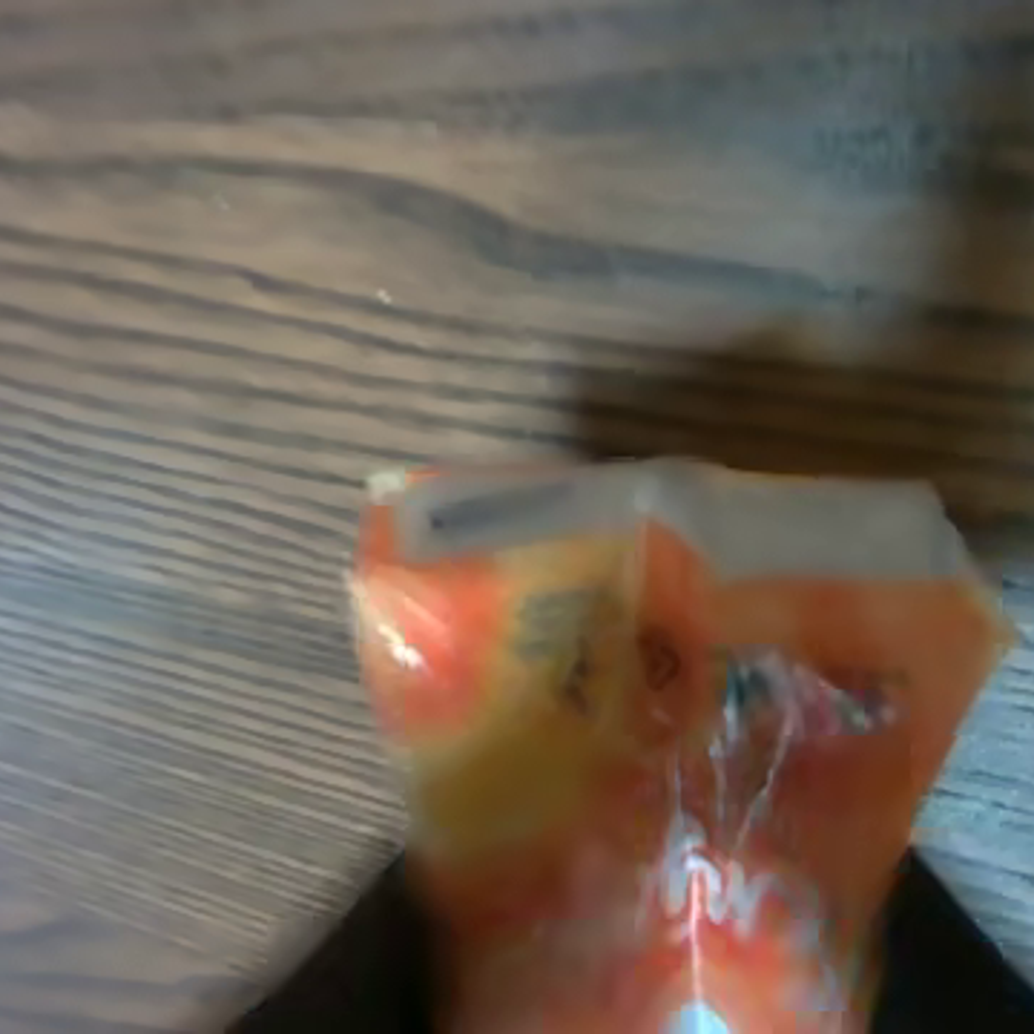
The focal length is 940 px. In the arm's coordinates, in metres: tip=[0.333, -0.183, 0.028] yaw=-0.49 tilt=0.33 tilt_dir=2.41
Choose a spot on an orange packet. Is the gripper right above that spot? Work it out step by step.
Orange packet: pixel (679, 716)
Going straight down, the gripper lands at: (710, 684)
Offset right in the image ≈ 0.008 m (measured in the arm's xy plane; from this camera angle, the point appears left of the landing spot)
Offset up in the image ≈ 0.025 m (measured in the arm's xy plane; from this camera angle, the point appears below the landing spot)
Image right, in the arm's axes = (cos(yaw), sin(yaw)) = (cos(-0.49), sin(-0.49)) = (0.882, -0.471)
Image up, in the arm's axes = (-sin(yaw), cos(yaw)) = (0.471, 0.882)
Move = offset right × image right + offset up × image up = 0.008 × (0.882, -0.471) + 0.025 × (0.471, 0.882) = (0.019, 0.018) m
Goal = tip + move = (0.333, -0.183) + (0.019, 0.018) = (0.352, -0.165) m
Length of the move = √(0.019² + 0.018²) = 0.026 m
Lined up (within 0.02 m)? 0.026 ≥ 0.02, so no
